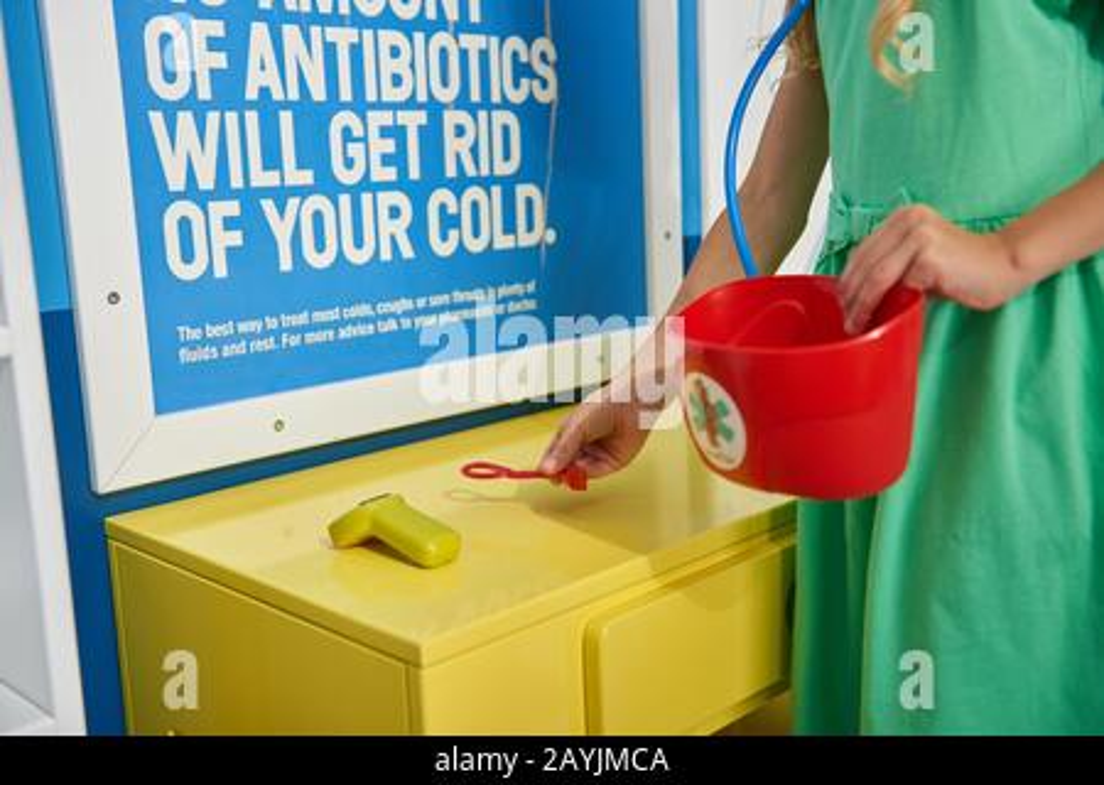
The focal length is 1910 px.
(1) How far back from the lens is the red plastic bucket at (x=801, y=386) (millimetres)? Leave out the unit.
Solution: 1162
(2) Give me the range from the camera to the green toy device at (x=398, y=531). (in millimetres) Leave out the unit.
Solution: 1330
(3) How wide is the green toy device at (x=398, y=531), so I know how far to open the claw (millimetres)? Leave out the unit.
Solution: 35
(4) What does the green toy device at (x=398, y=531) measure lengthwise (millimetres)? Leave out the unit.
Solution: 89
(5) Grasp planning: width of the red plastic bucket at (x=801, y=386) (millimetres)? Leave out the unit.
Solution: 148
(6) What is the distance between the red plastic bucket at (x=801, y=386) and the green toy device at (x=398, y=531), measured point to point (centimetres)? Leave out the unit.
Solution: 32.4
